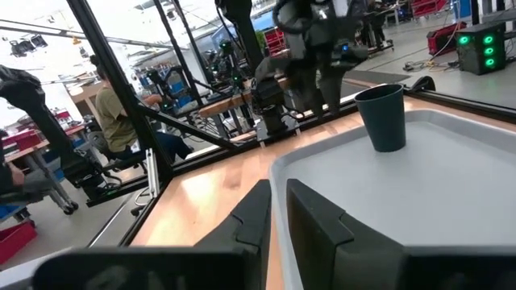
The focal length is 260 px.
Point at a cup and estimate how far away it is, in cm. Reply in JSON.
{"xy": [379, 101], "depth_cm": 45.6}
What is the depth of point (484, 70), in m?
2.85
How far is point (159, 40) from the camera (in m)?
4.50
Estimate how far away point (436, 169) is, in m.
0.37
